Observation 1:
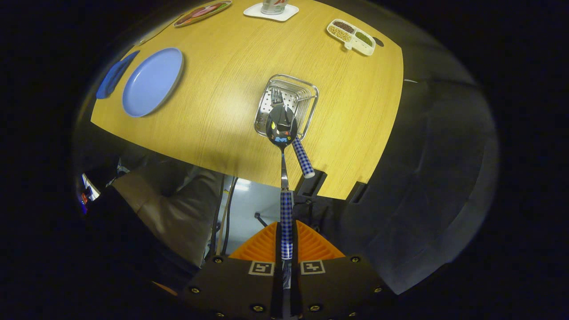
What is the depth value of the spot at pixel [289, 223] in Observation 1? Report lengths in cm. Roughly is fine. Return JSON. {"answer_cm": 12}
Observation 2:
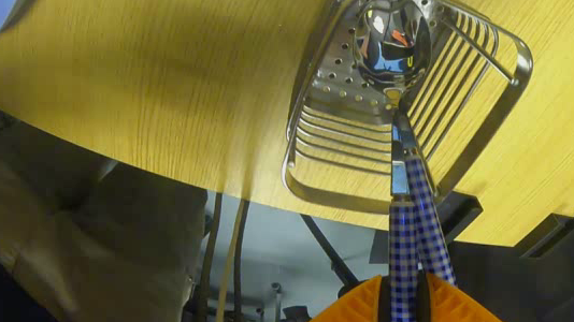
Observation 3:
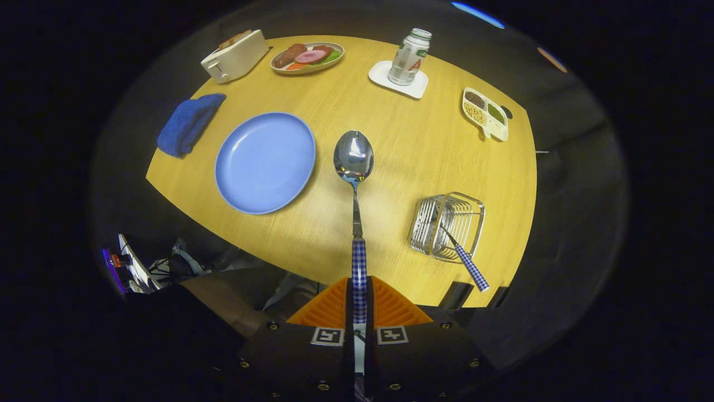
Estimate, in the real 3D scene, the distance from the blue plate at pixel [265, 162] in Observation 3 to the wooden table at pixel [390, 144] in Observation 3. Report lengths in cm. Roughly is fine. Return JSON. {"answer_cm": 24}
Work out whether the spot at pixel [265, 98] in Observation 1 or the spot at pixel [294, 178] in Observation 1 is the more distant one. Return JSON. {"answer": "spot at pixel [294, 178] in Observation 1"}
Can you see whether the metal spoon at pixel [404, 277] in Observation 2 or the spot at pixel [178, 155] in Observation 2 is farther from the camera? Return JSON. {"answer": "spot at pixel [178, 155] in Observation 2"}
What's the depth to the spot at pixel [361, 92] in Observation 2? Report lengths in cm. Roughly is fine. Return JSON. {"answer_cm": 21}
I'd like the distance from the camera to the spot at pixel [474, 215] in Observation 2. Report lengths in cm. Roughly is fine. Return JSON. {"answer_cm": 27}
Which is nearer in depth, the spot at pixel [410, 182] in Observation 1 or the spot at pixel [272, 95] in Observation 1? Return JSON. {"answer": "spot at pixel [272, 95] in Observation 1"}
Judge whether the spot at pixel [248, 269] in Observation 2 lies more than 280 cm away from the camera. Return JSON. {"answer": false}
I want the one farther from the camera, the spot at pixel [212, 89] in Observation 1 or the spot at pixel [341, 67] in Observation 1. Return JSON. {"answer": "spot at pixel [341, 67] in Observation 1"}
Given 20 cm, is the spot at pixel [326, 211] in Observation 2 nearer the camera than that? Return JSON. {"answer": false}
